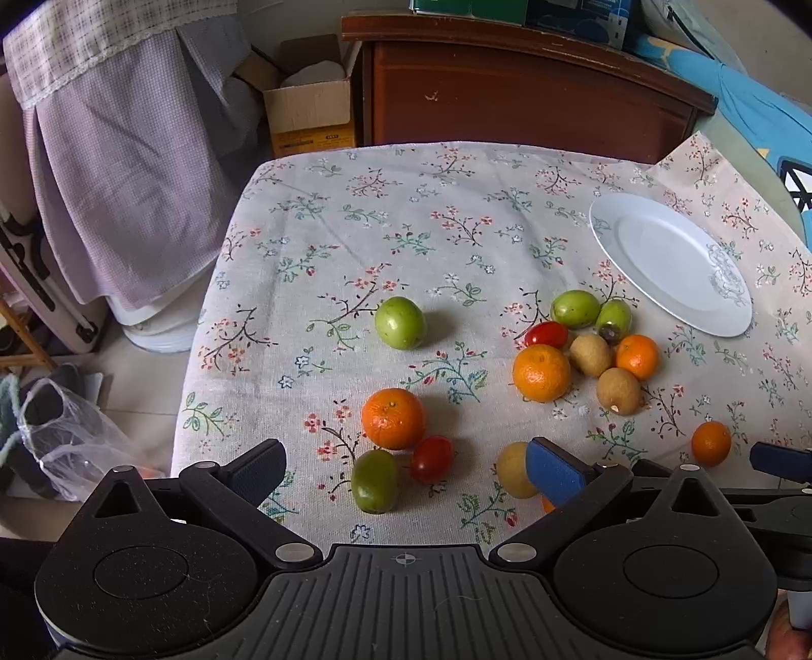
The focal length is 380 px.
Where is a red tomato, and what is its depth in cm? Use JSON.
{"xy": [431, 458], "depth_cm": 17.8}
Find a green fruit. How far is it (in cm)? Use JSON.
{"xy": [375, 481], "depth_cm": 16.4}
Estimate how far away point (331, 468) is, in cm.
18.7
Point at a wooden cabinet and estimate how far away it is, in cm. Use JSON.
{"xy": [507, 87], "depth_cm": 33.8}
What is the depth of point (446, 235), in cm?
30.8
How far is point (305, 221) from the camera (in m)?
0.31
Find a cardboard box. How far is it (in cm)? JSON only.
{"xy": [310, 102], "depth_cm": 43.7}
